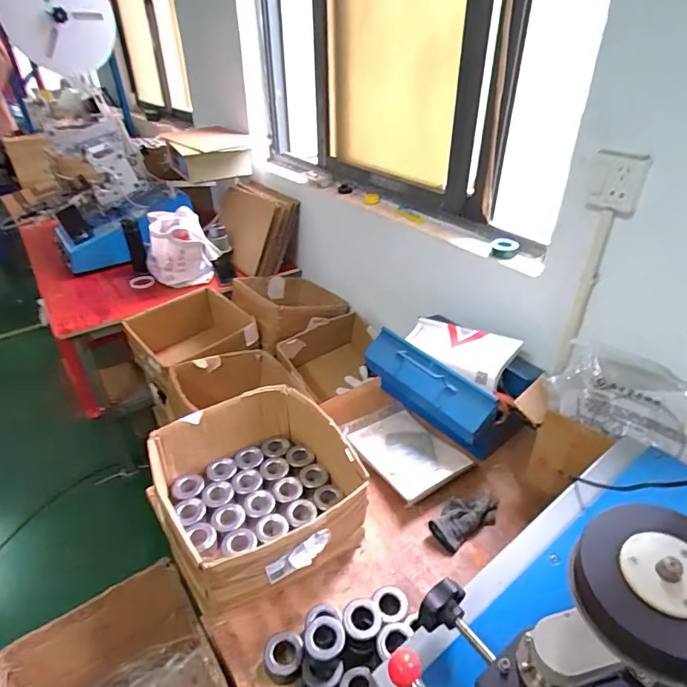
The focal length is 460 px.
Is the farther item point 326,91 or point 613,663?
point 326,91

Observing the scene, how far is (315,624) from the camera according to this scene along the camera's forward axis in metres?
0.70

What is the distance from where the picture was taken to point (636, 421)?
2.791ft

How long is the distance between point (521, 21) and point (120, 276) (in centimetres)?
139.5

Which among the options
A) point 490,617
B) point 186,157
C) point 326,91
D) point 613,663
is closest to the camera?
point 613,663

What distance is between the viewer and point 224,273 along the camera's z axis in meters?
1.88

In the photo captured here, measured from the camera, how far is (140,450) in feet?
6.92

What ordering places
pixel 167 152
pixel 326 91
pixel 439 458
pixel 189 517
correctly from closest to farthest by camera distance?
1. pixel 189 517
2. pixel 439 458
3. pixel 326 91
4. pixel 167 152

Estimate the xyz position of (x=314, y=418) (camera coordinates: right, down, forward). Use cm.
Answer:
(-6.1, 15.6, 96.6)

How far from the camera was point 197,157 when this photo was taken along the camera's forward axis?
1.69 metres

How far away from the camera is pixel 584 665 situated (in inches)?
17.28

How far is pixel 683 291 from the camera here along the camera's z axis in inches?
31.26

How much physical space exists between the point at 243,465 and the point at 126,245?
1.10 metres

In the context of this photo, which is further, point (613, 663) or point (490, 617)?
point (490, 617)

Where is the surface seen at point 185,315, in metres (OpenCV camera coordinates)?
(-0.535, -0.094, 1.571)

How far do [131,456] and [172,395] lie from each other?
1.05 meters

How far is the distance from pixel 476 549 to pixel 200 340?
1.11 metres

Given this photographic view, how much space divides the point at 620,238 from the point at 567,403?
32.5 cm

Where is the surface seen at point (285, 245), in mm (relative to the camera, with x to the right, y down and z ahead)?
(-227, -381, 1806)

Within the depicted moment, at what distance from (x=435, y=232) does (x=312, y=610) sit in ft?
3.18

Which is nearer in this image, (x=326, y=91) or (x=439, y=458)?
(x=439, y=458)

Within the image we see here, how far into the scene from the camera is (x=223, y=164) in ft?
5.64

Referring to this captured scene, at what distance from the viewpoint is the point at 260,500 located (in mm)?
927
